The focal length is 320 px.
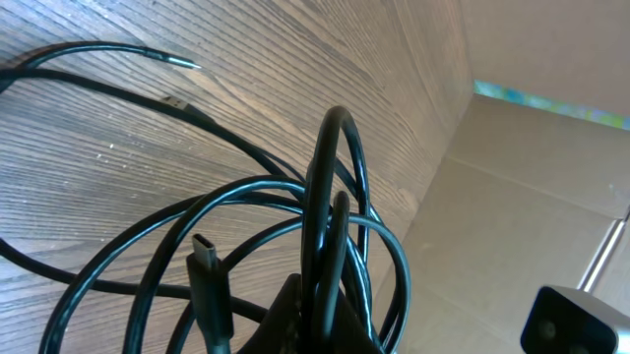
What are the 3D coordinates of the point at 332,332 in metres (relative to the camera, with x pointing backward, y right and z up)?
(-0.061, 0.003, -0.030)

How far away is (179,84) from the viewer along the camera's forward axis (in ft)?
0.841

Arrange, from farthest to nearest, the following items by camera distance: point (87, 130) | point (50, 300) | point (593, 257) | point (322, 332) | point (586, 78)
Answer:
1. point (593, 257)
2. point (586, 78)
3. point (50, 300)
4. point (87, 130)
5. point (322, 332)

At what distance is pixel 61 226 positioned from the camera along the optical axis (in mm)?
229

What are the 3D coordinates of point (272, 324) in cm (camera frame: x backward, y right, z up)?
(-6.3, -0.9, -2.9)

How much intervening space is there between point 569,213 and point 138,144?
0.956 metres

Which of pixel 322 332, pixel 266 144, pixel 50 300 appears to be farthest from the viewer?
pixel 266 144

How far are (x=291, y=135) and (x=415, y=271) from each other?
2.421 feet

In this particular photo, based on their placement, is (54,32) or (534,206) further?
(534,206)

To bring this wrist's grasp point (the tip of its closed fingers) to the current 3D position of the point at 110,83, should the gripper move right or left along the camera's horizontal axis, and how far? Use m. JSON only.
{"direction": "left", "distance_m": 0.140}

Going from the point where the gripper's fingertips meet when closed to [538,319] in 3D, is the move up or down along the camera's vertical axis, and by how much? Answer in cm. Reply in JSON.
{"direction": "down", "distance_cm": 4.5}

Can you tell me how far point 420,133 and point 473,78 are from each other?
1.055 ft

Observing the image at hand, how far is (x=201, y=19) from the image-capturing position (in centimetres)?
24.9

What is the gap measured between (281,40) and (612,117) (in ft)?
2.942

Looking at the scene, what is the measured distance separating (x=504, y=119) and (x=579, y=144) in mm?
186

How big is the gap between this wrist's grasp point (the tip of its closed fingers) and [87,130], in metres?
0.210

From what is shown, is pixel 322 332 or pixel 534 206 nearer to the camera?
pixel 322 332

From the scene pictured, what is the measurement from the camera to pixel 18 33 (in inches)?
6.90

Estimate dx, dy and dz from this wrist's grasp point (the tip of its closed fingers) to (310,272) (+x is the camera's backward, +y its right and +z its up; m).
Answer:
(0.015, 0.000, 0.010)

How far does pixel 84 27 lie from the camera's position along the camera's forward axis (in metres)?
0.195

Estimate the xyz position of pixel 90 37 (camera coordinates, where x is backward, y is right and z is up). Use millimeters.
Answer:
(-200, -142, 88)

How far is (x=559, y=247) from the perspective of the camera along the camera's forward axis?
79.3cm

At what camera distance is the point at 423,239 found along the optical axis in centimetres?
96.3

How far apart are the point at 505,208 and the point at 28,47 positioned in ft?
3.217

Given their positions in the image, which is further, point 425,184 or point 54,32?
point 425,184

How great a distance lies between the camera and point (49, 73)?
0.625ft

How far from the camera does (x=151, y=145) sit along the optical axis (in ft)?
0.844
